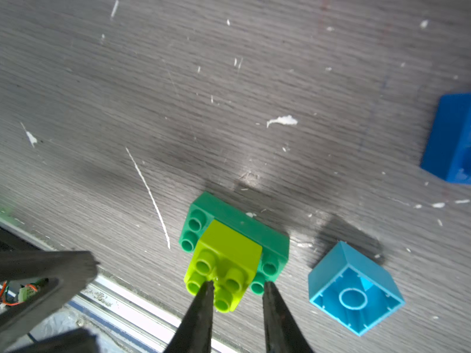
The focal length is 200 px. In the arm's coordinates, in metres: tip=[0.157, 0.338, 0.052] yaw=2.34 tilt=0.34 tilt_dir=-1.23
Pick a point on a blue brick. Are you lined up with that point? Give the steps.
Blue brick: pixel (353, 289)
Going straight down, the gripper lands at: (244, 287)
Offset right in the picture ≈ 0.053 m
Offset up in the picture ≈ -0.008 m
Picture right, in the arm's axes = (cos(yaw), sin(yaw)) = (cos(2.34), sin(2.34)) = (-0.696, 0.718)
Picture up, in the arm's axes = (-sin(yaw), cos(yaw)) = (-0.718, -0.696)
Move = offset right × picture right + offset up × picture up = 0.053 × (-0.696, 0.718) + (-0.008) × (-0.718, -0.696) = (-0.031, 0.044) m
Target = tip + move = (0.157, 0.338) + (-0.031, 0.044) = (0.126, 0.382) m
Distance to move = √((-0.031)² + 0.044²) = 0.054 m
Lined up (within 0.02 m)? 0.054 ≥ 0.02, so no
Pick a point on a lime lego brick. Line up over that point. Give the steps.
Lime lego brick: pixel (225, 259)
Going straight down, the gripper lands at: (244, 287)
Offset right in the picture ≈ -0.011 m
Offset up in the picture ≈ 0.012 m
Picture right, in the arm's axes = (cos(yaw), sin(yaw)) = (cos(2.34), sin(2.34)) = (-0.696, 0.718)
Picture up, in the arm's axes = (-sin(yaw), cos(yaw)) = (-0.718, -0.696)
Move = offset right × picture right + offset up × picture up = -0.011 × (-0.696, 0.718) + 0.012 × (-0.718, -0.696) = (-0.001, -0.016) m
Target = tip + move = (0.157, 0.338) + (-0.001, -0.016) = (0.156, 0.322) m
Distance to move = √((-0.001)² + (-0.016)²) = 0.016 m
Already lined up (within 0.02 m)? 0.016 < 0.02, so yes
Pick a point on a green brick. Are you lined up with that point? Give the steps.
Green brick: pixel (208, 209)
Going straight down, the gripper lands at: (244, 287)
Offset right in the picture ≈ -0.030 m
Offset up in the picture ≈ 0.025 m
Picture right, in the arm's axes = (cos(yaw), sin(yaw)) = (cos(2.34), sin(2.34)) = (-0.696, 0.718)
Picture up, in the arm's axes = (-sin(yaw), cos(yaw)) = (-0.718, -0.696)
Move = offset right × picture right + offset up × picture up = -0.030 × (-0.696, 0.718) + 0.025 × (-0.718, -0.696) = (0.003, -0.039) m
Target = tip + move = (0.157, 0.338) + (0.003, -0.039) = (0.160, 0.299) m
Distance to move = √(0.003² + (-0.039)²) = 0.039 m
Lined up (within 0.02 m)? 0.039 ≥ 0.02, so no
